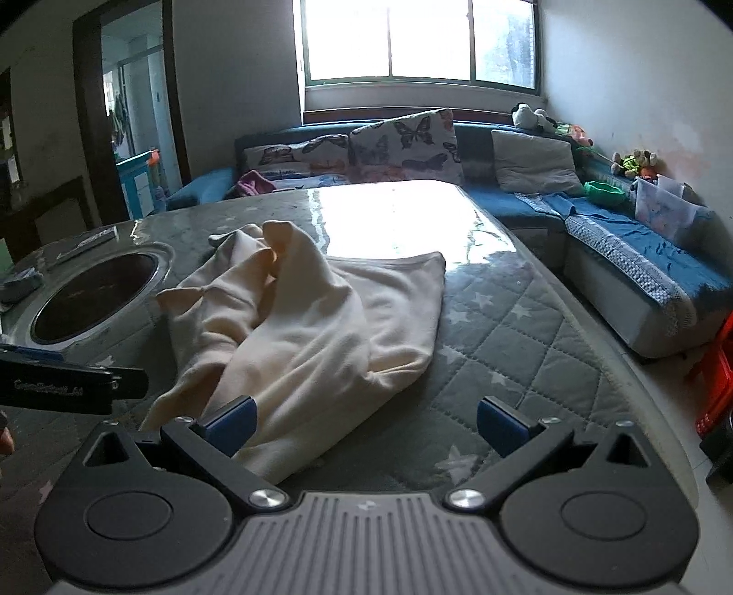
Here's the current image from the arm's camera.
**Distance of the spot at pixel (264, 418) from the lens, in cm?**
17.0 centimetres

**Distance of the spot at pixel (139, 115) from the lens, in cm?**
260.4 centimetres

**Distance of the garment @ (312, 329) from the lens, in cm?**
24.9 centimetres

